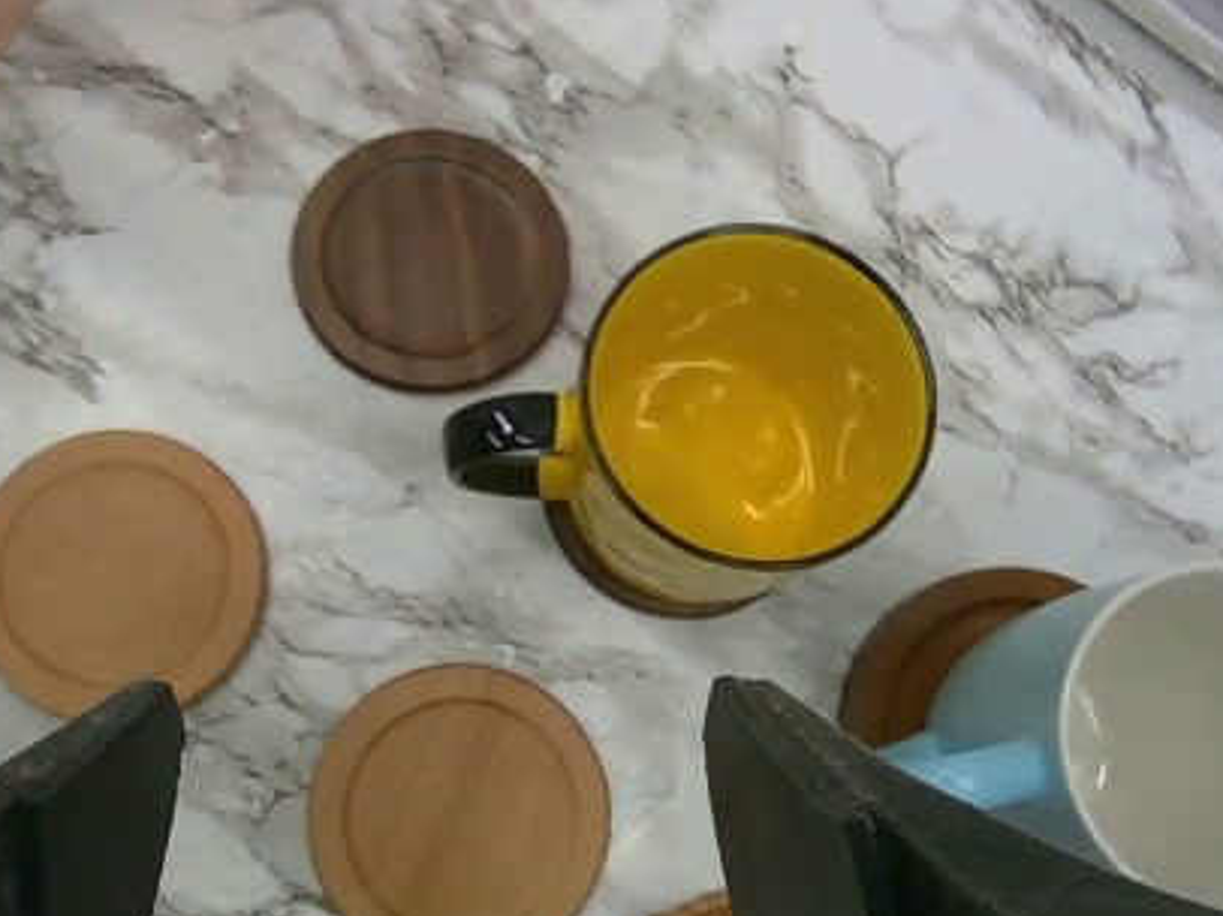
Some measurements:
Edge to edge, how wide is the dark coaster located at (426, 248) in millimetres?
I'd put it at 88 millimeters.
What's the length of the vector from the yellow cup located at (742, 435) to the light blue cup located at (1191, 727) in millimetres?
The distance is about 149 millimeters.
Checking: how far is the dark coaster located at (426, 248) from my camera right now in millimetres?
Close to 383 millimeters.
